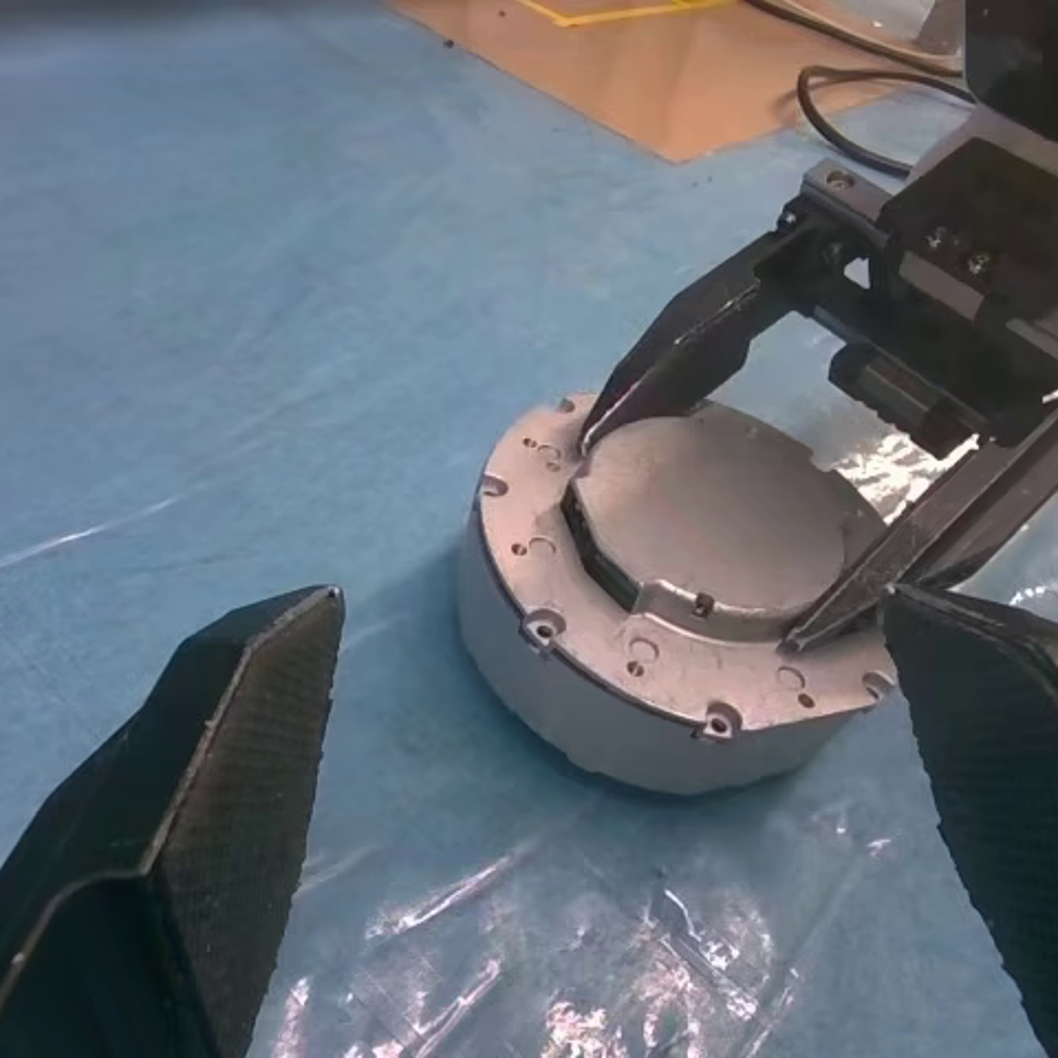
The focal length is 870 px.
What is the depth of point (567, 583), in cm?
16.5
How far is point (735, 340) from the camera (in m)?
0.206
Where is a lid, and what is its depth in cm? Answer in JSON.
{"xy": [717, 519], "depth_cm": 17.8}
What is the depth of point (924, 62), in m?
0.593
